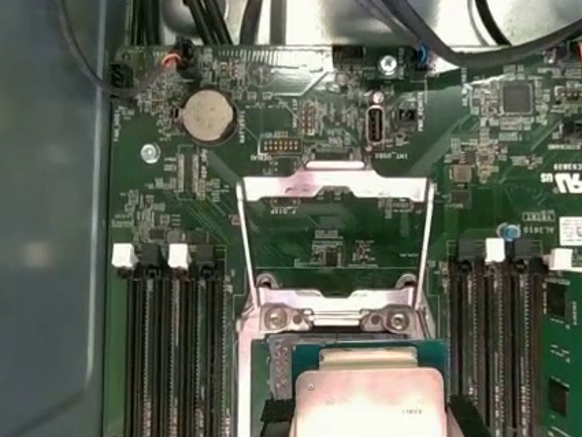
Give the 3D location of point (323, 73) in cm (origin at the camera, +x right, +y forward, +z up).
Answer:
(1.3, 21.6, 5.8)

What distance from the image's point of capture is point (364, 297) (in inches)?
8.01

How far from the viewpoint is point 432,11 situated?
22.8 centimetres

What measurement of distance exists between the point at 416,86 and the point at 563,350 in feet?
0.368

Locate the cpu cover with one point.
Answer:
(336,189)

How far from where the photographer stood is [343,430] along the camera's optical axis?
15.3 centimetres

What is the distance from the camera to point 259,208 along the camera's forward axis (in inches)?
8.50

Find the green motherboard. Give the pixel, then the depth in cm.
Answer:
[317, 97], 21.6 cm

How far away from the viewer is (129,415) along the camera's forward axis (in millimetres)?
215

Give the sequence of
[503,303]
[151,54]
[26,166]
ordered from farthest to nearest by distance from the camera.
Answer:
[151,54]
[503,303]
[26,166]

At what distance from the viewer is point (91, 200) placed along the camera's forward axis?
0.213 m

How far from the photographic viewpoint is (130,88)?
220 millimetres

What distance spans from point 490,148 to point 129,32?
0.159 meters

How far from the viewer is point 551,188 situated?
206mm

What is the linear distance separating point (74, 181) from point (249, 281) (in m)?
0.073

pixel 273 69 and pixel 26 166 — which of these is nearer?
pixel 26 166

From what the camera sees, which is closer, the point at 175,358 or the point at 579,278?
the point at 579,278

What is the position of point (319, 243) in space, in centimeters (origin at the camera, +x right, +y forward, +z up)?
(1.2, 21.3, -1.0)

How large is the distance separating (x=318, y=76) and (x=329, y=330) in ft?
0.328
